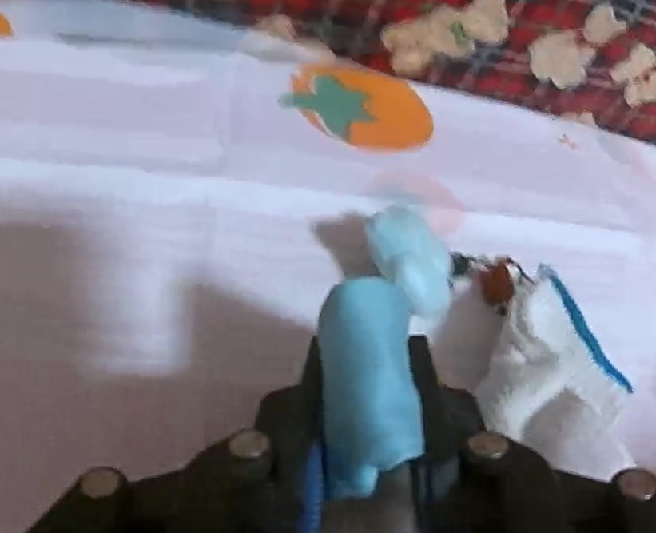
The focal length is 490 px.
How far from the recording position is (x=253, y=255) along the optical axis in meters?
0.18

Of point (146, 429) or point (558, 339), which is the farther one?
point (558, 339)

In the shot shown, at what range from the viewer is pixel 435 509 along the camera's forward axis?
0.07 metres

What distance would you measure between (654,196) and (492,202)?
0.17 metres

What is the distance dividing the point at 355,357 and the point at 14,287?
13.1cm

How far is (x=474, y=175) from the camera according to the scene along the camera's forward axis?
25.5 cm

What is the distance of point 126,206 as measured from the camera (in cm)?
18.3

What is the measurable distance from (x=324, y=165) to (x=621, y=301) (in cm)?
16.4

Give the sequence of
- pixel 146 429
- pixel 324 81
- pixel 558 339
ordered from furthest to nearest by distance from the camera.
pixel 324 81, pixel 558 339, pixel 146 429

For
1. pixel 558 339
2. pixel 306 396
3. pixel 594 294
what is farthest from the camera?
pixel 594 294

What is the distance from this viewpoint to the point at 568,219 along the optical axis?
25.1 centimetres

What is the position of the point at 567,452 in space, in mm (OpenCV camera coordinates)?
(62, 51, 112)

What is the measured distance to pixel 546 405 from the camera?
0.415 ft

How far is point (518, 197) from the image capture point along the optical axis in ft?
0.82

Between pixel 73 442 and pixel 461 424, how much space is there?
0.11 metres

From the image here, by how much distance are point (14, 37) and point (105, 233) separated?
183mm

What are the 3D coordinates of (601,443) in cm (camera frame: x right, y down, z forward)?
(7.2, 5.0, 11.1)

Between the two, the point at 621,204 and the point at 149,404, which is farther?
the point at 621,204

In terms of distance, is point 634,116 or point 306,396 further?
point 634,116

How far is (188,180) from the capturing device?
0.20 metres

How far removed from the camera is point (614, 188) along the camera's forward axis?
0.29 m

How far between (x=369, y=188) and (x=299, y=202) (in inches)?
1.46

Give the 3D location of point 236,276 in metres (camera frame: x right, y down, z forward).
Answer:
(-0.033, 0.004, 0.175)
